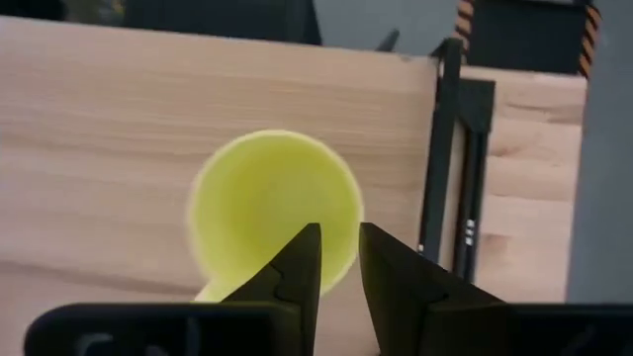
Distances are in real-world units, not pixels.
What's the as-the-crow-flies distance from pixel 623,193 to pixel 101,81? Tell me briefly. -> About 61.9 inches apart.
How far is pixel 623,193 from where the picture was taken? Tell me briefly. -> Approximately 45.2 inches.
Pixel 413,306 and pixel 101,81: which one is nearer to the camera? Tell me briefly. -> Pretty sure it's pixel 413,306.
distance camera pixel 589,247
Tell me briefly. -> Estimated at 45.3 inches.
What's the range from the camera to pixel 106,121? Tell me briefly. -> Maybe 10.1 inches.
